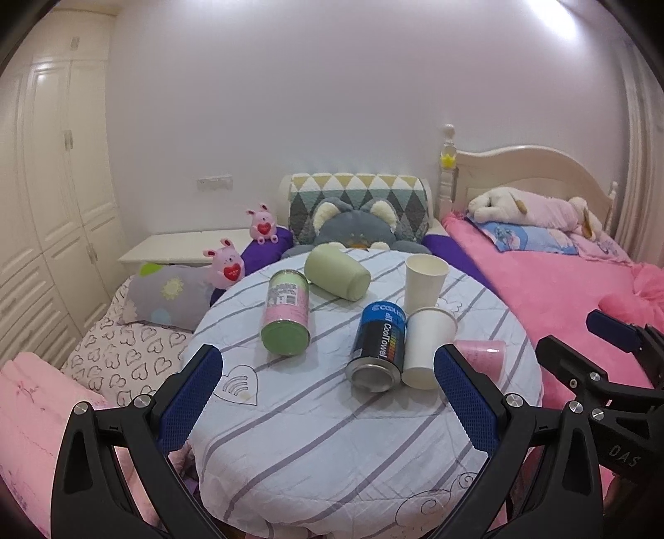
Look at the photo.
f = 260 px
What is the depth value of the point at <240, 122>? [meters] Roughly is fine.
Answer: 1.10 m
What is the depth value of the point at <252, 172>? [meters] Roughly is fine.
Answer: 1.24 m
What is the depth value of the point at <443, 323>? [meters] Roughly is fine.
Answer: 0.28 m
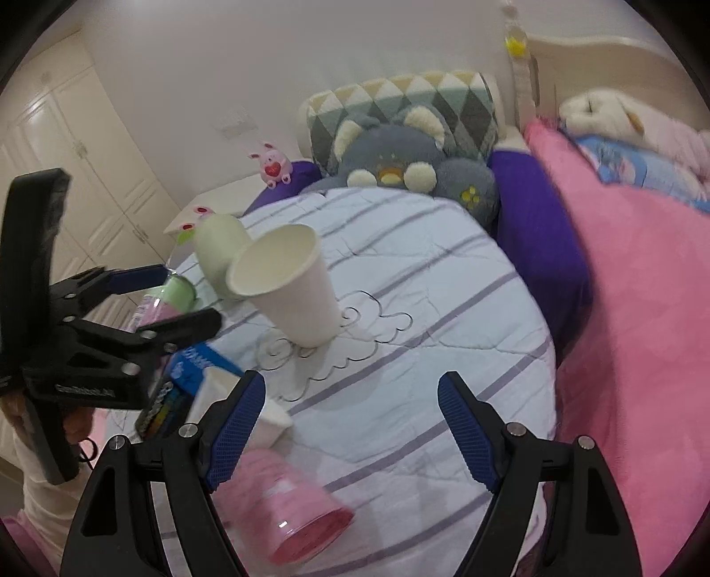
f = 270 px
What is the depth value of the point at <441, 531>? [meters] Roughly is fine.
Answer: 0.11 m
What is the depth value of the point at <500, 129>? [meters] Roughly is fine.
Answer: 0.61 m
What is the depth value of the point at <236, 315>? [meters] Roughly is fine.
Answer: 0.28 m
